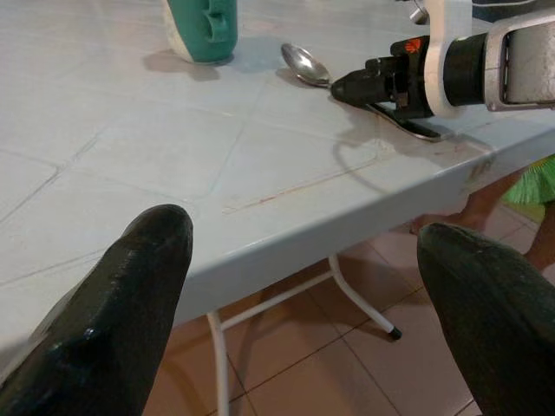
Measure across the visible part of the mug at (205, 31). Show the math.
Actual span: about 7.4 cm
Opposite edges: (166, 31), (238, 31)
Apparent span = 238 - 166 = 72 px
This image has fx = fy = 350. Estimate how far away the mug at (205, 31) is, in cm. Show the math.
Depth = focal length * actual span / apparent span = 350 * 7.4 / 72 = 36.0 cm
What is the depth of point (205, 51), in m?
0.36
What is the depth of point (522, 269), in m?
0.07
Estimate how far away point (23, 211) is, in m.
0.20
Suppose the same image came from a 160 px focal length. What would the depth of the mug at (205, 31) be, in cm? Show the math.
Depth = focal length * actual span / apparent span = 160 * 7.4 / 72 = 16.4 cm
